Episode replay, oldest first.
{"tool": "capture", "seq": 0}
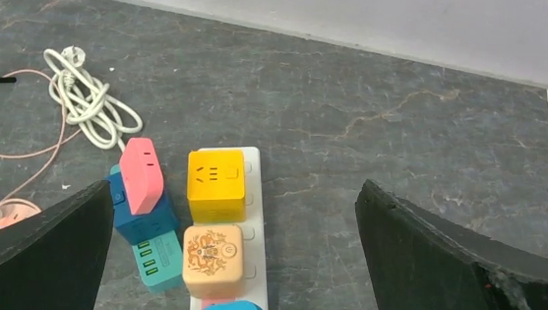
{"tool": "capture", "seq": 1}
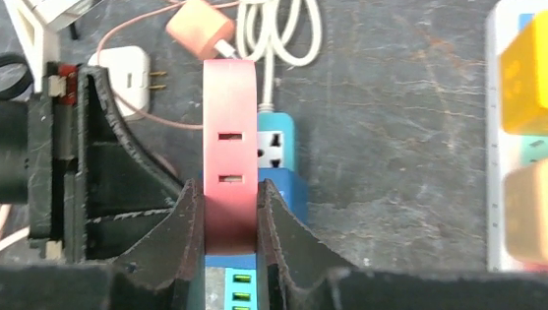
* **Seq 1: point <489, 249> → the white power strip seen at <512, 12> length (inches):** 7
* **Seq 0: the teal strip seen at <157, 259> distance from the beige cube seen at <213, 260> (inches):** 4
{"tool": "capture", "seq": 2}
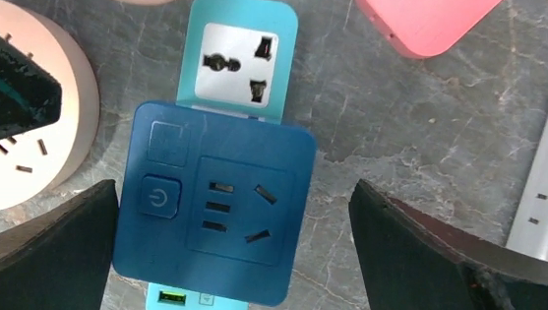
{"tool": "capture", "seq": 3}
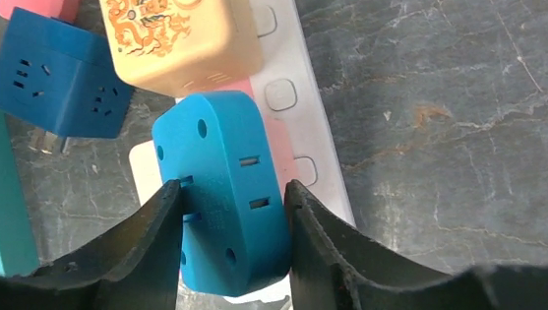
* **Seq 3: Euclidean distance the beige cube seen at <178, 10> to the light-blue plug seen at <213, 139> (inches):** 3
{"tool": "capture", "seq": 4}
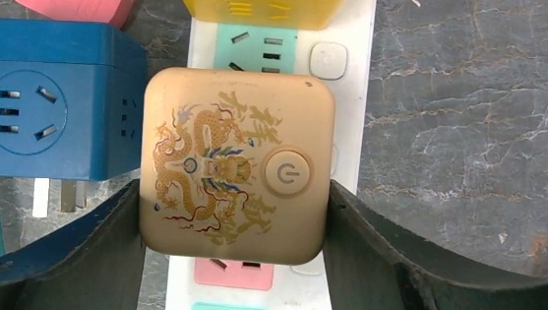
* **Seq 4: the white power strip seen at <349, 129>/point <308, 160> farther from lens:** white power strip seen at <349, 129>
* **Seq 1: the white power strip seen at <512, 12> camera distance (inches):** 12
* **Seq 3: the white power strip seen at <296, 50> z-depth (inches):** 8
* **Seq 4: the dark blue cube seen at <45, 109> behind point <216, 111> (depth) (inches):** 1
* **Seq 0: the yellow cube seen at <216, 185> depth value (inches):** 17
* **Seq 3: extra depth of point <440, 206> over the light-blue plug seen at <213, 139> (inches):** 5
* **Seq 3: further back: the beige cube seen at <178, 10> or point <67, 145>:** point <67, 145>
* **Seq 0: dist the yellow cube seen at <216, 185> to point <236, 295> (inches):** 4
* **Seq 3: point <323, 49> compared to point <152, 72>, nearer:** point <152, 72>
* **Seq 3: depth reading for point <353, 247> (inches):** 4
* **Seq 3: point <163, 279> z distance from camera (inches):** 4
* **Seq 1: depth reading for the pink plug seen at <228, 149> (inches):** 5
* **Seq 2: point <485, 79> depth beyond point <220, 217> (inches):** 4
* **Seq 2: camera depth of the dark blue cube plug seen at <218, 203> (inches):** 5
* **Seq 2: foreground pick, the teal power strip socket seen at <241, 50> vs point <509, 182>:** teal power strip socket seen at <241, 50>
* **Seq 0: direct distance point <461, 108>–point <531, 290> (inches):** 24
